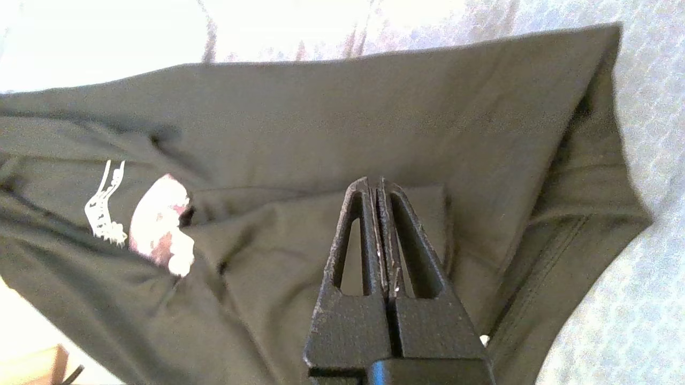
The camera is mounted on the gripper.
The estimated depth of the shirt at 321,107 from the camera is 18.2 cm.
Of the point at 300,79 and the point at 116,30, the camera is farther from the point at 116,30.
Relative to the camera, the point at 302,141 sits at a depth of 18.7 cm.
